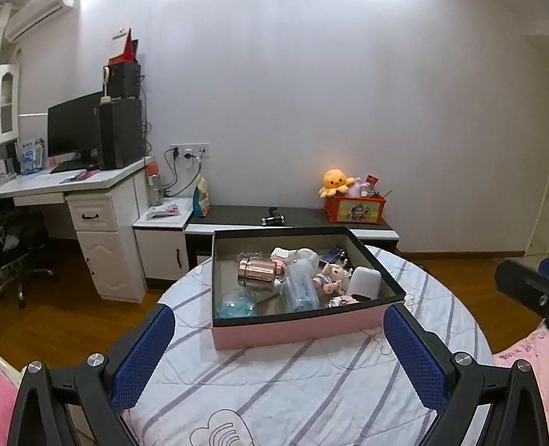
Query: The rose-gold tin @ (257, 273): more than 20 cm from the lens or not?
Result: Yes
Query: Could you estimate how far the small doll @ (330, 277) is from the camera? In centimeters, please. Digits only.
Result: 40.6
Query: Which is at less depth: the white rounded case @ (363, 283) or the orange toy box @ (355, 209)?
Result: white rounded case
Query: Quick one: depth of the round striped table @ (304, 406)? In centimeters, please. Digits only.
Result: 22.7
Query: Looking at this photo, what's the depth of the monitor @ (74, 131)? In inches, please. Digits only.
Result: 45.1
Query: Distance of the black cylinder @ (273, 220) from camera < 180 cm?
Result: Yes
